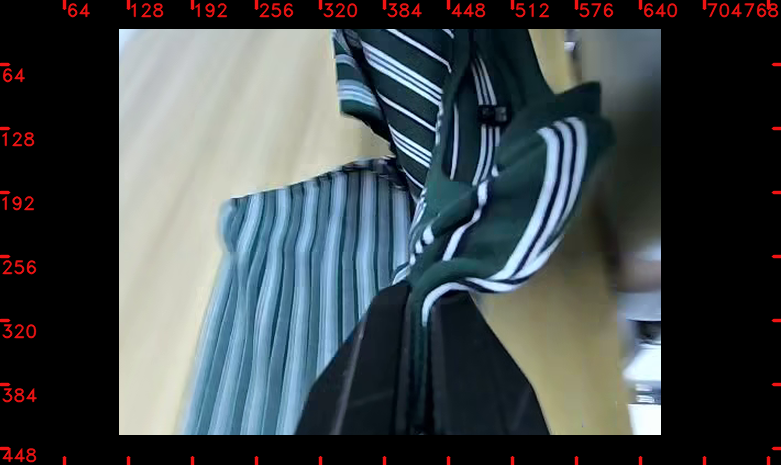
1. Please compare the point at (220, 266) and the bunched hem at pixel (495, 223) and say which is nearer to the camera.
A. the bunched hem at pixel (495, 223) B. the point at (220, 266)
A. the bunched hem at pixel (495, 223)
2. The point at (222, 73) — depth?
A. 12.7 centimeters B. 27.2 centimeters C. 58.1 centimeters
C. 58.1 centimeters
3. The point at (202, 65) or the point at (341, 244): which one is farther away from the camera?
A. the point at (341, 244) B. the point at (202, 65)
B. the point at (202, 65)
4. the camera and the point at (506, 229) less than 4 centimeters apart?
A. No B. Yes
A. No
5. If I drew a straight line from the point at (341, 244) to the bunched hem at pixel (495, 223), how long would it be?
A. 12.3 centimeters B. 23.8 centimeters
B. 23.8 centimeters
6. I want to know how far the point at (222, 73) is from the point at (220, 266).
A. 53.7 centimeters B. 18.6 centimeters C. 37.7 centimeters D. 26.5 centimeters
C. 37.7 centimeters
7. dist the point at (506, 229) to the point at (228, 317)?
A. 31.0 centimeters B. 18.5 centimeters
A. 31.0 centimeters
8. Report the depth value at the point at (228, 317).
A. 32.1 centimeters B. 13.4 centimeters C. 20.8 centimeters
A. 32.1 centimeters
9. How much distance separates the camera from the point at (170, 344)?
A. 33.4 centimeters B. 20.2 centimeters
A. 33.4 centimeters
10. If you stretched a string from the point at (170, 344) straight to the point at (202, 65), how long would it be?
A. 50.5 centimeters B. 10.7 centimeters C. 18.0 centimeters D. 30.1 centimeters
A. 50.5 centimeters
